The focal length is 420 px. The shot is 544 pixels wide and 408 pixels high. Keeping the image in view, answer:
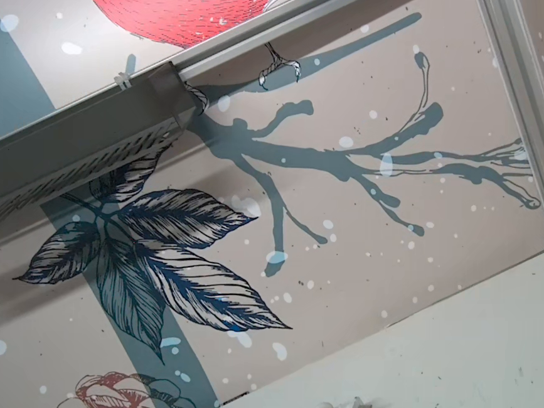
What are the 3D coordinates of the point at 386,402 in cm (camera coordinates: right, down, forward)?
(12.6, 20.2, 44.3)

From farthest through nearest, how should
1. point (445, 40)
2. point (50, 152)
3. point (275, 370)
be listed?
point (275, 370)
point (445, 40)
point (50, 152)

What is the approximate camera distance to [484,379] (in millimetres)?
391

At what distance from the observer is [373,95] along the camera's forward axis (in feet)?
1.868

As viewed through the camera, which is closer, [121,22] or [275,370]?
[121,22]

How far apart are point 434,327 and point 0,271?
597mm

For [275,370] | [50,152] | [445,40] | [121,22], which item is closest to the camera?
[50,152]

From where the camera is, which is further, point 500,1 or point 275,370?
point 275,370

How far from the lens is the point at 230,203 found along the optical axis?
625 millimetres

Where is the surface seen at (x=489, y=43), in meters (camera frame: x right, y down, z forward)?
(0.296, -0.206, 0.529)

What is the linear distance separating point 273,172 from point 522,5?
0.381 m

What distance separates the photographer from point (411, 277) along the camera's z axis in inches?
23.80

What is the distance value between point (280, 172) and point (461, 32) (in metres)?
0.306

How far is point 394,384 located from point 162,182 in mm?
397

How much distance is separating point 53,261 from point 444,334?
0.541 meters

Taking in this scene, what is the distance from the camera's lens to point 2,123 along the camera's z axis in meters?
0.643

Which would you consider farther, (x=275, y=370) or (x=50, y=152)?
(x=275, y=370)

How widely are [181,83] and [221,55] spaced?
57mm

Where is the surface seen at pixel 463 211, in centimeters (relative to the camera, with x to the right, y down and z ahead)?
(28.2, 1.0, 57.8)

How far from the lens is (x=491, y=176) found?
0.562m

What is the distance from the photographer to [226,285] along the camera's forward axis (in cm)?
64.4

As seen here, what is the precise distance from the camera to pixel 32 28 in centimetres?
61.8

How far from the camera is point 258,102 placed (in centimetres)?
59.5
